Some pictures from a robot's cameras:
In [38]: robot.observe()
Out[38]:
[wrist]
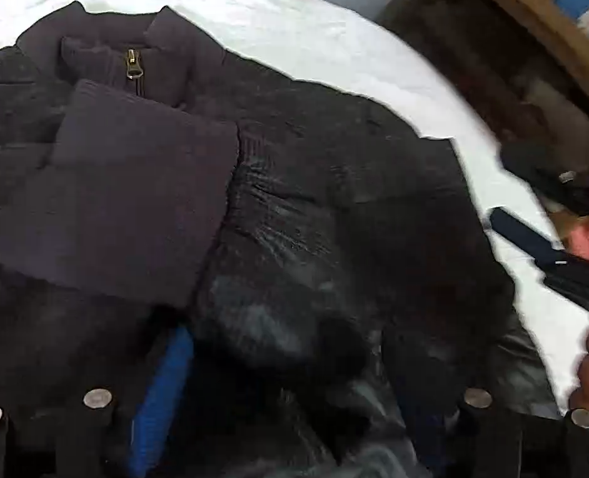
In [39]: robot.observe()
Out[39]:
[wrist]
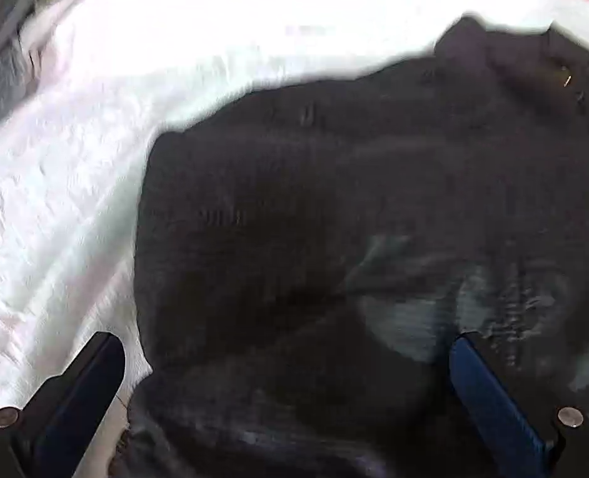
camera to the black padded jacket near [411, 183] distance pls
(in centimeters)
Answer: 14.5 centimetres.
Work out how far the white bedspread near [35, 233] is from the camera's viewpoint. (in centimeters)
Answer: 21.1 centimetres.
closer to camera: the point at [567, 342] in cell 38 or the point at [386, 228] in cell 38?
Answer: The point at [386, 228] in cell 38.
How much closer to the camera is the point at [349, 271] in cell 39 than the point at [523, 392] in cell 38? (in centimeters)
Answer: 10.9 centimetres.
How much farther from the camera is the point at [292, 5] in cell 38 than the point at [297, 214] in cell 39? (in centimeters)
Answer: 33.5 centimetres.
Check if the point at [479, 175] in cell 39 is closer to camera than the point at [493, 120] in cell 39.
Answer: Yes.
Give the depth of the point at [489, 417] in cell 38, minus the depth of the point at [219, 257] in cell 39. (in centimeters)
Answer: -6.9 centimetres.
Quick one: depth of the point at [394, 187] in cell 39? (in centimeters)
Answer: 14.4 centimetres.
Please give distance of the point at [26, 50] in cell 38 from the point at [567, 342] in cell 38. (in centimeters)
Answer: 58.0 centimetres.
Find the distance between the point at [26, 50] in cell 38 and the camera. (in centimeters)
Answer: 19.2 centimetres.
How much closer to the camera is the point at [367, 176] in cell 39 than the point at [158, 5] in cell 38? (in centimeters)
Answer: 17.3 centimetres.
